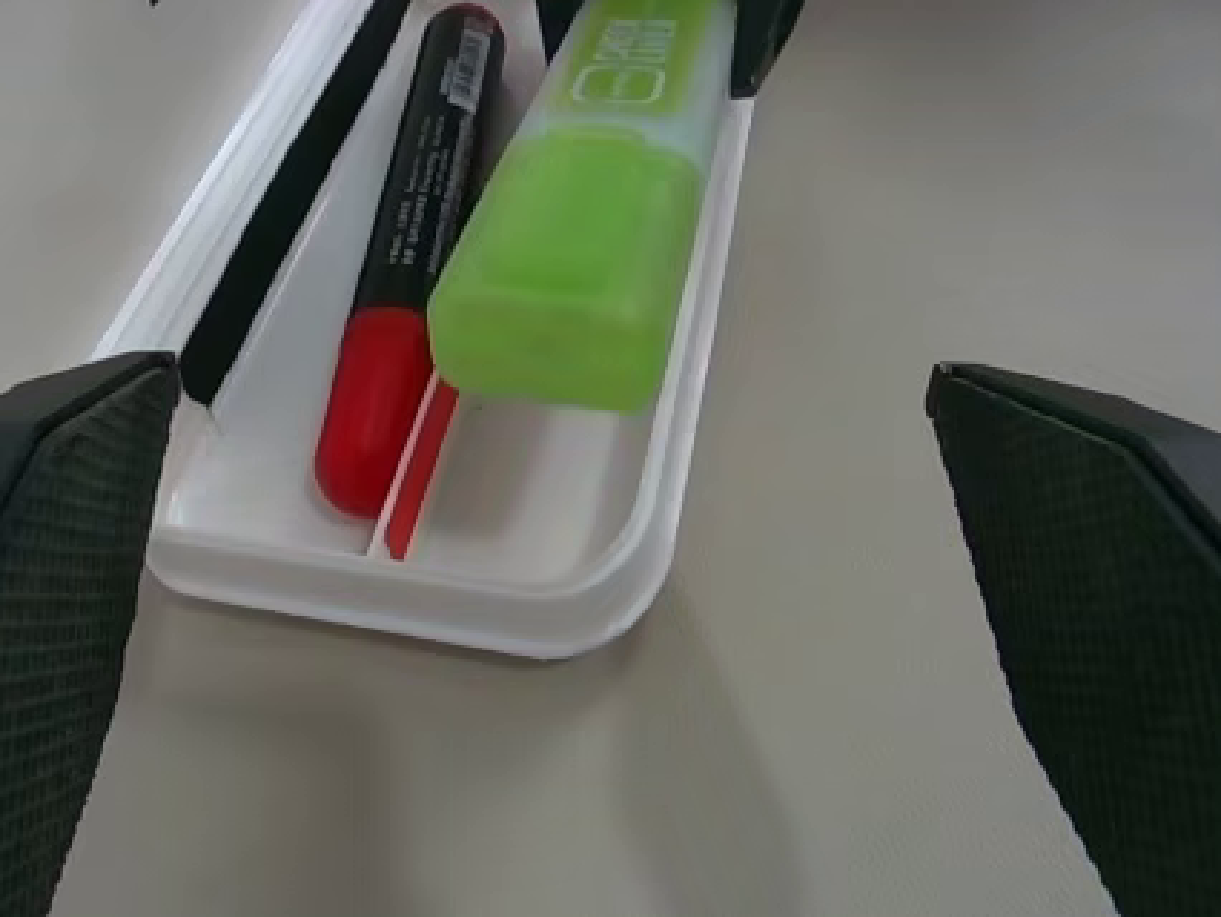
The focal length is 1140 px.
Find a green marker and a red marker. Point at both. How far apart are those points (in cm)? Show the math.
Green marker: at (554, 305), depth ≈ 12.9 cm
Red marker: at (382, 373), depth ≈ 18.7 cm
Gap in the image plane ≈ 2.7 cm
Depth gap = 18.7 - 12.9 = 5.8 cm
Straight-line distance = sqrt(gap in the image plane^2 + depth gap^2) = sqrt(2.7^2 + 5.8^2) = 6.4 cm
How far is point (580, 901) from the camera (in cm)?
14.8
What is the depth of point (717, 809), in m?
0.151
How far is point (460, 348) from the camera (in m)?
0.135
